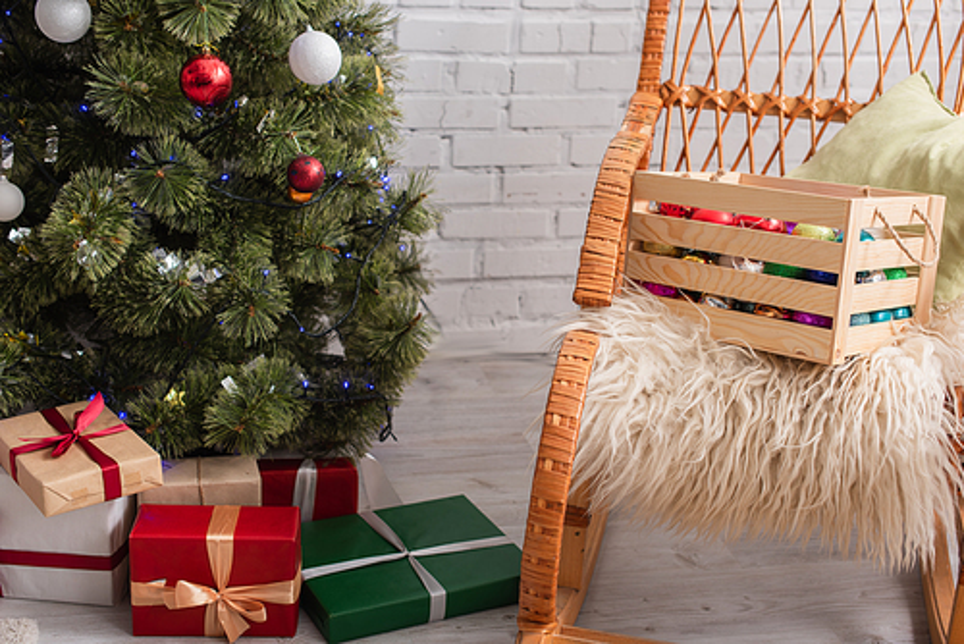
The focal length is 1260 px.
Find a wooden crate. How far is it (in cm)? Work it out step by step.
Position in the image: (791, 253)
Edges: (629, 234), (934, 276)
Size in the image = sqrt((934 - 629)^2 + (276 - 234)^2) = 308 px
Actual size: about 39.8 cm
Distance from the camera = focal length * actual size / size in the image = 1260 * 39.8 / 308 = 162.8 cm
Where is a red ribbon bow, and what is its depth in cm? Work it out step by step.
Position in the image: (76, 438)
Edges: (22, 438), (116, 461)
Size in the image = sqrt((116 - 22)^2 + (461 - 438)^2) = 97 px
Actual size: about 13.1 cm
Distance from the camera = focal length * actual size / size in the image = 1260 * 13.1 / 97 = 170.2 cm
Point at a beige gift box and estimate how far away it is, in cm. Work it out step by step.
Position in the image: (207, 483)
Edges: (141, 492), (259, 477)
Size in the image = sqrt((259 - 141)^2 + (492 - 477)^2) = 119 px
Actual size: about 17.1 cm
Distance from the camera = focal length * actual size / size in the image = 1260 * 17.1 / 119 = 181.1 cm
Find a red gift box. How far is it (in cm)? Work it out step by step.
Position in the image: (311, 484)
Edges: (261, 479), (357, 492)
Size in the image = sqrt((357 - 261)^2 + (492 - 479)^2) = 97 px
Actual size: about 14.7 cm
Distance from the camera = focal length * actual size / size in the image = 1260 * 14.7 / 97 = 190.9 cm
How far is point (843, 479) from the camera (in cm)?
154.3
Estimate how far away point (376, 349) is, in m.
1.930
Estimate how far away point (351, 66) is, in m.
1.822
